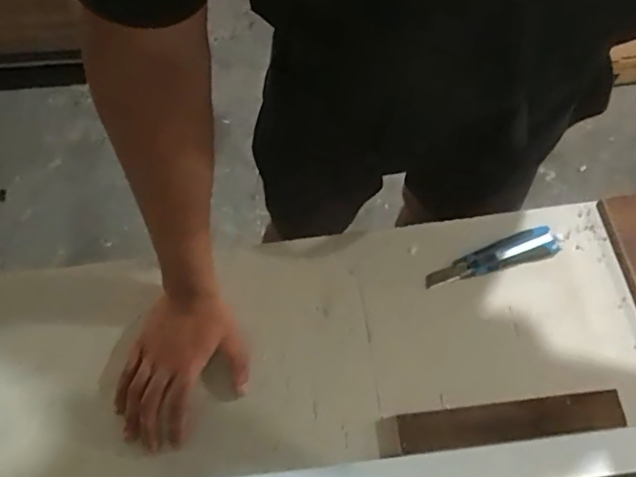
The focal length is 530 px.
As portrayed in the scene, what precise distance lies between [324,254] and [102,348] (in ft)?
0.96

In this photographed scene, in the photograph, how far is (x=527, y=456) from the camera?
57.9 centimetres

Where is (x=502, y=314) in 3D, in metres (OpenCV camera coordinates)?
(0.232, 0.095, 0.655)

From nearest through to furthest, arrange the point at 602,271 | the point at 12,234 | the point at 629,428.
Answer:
the point at 629,428
the point at 602,271
the point at 12,234

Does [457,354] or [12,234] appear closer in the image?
[457,354]

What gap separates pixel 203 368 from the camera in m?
0.60

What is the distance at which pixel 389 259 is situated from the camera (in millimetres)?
682

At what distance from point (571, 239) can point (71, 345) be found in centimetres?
65.2

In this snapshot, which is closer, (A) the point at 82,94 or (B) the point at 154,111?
(B) the point at 154,111

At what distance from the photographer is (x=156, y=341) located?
0.60m

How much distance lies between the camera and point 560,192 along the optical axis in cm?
169.1

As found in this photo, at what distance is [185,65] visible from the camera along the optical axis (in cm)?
44.3

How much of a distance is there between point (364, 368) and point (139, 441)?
262mm

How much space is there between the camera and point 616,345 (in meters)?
0.64

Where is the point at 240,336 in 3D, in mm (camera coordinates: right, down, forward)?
(-90, 115, 619)

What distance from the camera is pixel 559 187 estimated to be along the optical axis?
5.564ft

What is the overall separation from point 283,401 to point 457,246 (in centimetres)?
29.3

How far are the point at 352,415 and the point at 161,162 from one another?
35.4 centimetres

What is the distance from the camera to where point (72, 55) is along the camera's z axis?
5.282 feet

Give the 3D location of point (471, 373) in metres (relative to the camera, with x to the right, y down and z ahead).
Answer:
(0.184, 0.161, 0.626)

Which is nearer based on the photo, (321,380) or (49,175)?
(321,380)

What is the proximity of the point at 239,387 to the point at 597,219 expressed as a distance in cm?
51.9

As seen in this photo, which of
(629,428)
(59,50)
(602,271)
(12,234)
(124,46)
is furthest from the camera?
(59,50)
